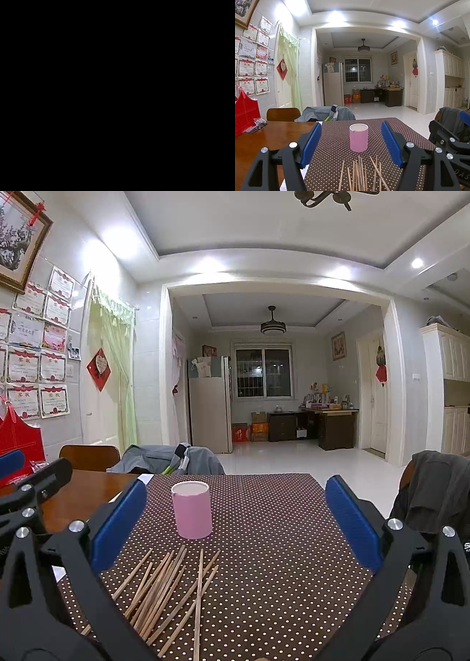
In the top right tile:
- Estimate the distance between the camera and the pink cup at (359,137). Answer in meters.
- 0.41 m
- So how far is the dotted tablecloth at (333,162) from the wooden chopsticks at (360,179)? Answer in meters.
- 0.14 m
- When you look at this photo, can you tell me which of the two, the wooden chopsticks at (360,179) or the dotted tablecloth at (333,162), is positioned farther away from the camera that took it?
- the dotted tablecloth
